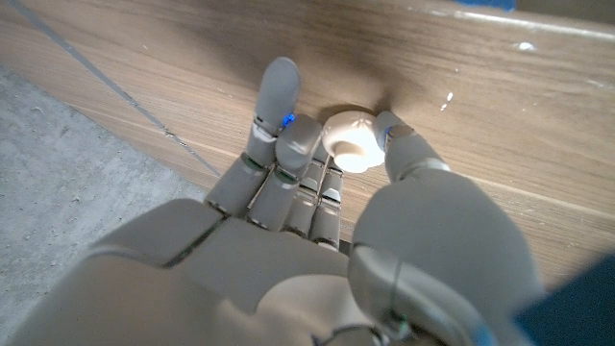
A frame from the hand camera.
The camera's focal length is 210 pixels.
I'd like to know how much farther the point at (174, 130) is than the point at (173, 111) from where the camera is. Tell me briefly.
By about 2 inches.

How far back from the lens is the point at (477, 157)? Tell me briefly.
About 6 inches.

please estimate depth for the point at (126, 94)
Answer in a sentence.
It's 10 inches away.

how far away is the point at (289, 39) from the camera in this shot
Tell me briefly.
4 inches.

Along the viewing direction, how far away is the point at (174, 76)? Answer in a sentence.
The point at (174, 76) sits about 7 inches away.

What is the distance between the point at (126, 94) and the point at (289, 39), measured point to point? Answer in a sentence.
It's about 10 inches.

Using depth, how far is the point at (477, 157) from the point at (173, 111)? Tell me briefly.
Somewhere around 11 inches.

